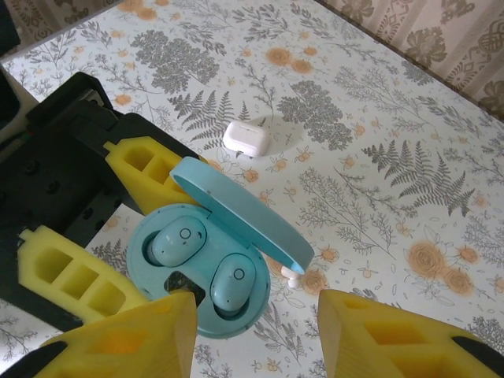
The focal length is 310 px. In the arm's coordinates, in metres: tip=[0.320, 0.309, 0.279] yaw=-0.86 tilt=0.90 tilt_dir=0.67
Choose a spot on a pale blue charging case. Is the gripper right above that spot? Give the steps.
Pale blue charging case: pixel (224, 324)
Where the gripper would land: (253, 313)
Error right in the picture ≈ -0.011 m
Error up in the picture ≈ -0.004 m
Picture right, in the arm's axes = (cos(yaw), sin(yaw)) = (cos(-0.86), sin(-0.86)) = (0.652, -0.758)
Picture up, in the arm's axes = (-sin(yaw), cos(yaw)) = (0.758, 0.652)
Move = error right × picture right + error up × picture up = -0.011 × (0.652, -0.758) + (-0.004) × (0.758, 0.652) = (-0.010, 0.006) m
New position = tip + move = (0.320, 0.309) + (-0.010, 0.006) = (0.310, 0.315) m
Distance to move = √((-0.010)² + 0.006²) = 0.012 m
Lined up (within 0.02 m)? 0.012 < 0.02, so yes
